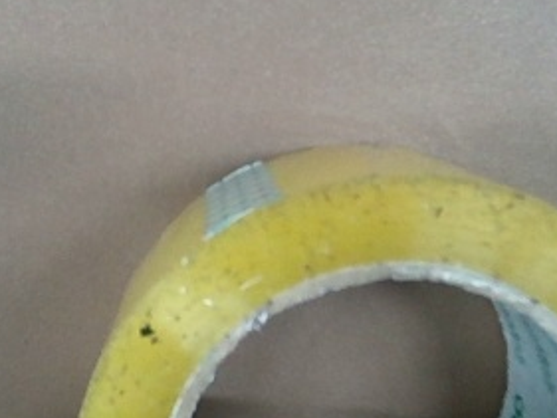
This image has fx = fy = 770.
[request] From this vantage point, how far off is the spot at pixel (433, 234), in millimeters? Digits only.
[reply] 122
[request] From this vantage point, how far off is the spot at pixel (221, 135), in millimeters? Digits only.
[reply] 167
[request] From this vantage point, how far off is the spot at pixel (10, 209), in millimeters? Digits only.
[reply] 165
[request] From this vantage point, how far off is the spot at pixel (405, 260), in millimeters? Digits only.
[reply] 122
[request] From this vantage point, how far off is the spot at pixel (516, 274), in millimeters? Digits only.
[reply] 125
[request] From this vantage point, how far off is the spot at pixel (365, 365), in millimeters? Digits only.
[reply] 179
